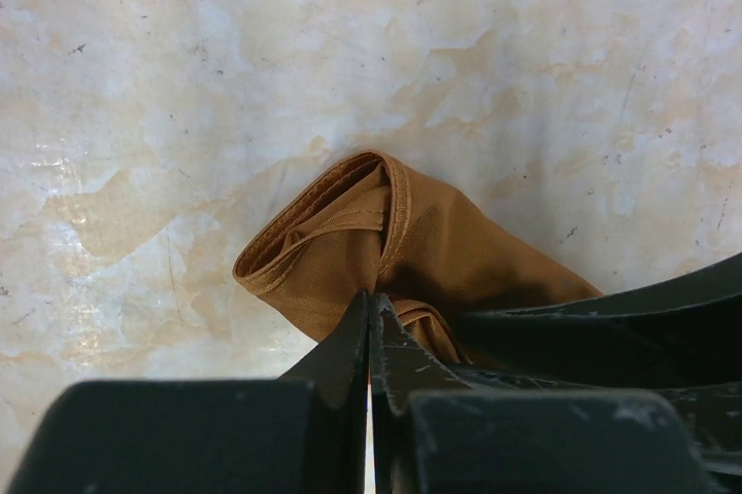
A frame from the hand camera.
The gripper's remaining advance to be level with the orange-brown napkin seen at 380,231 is 23 mm.
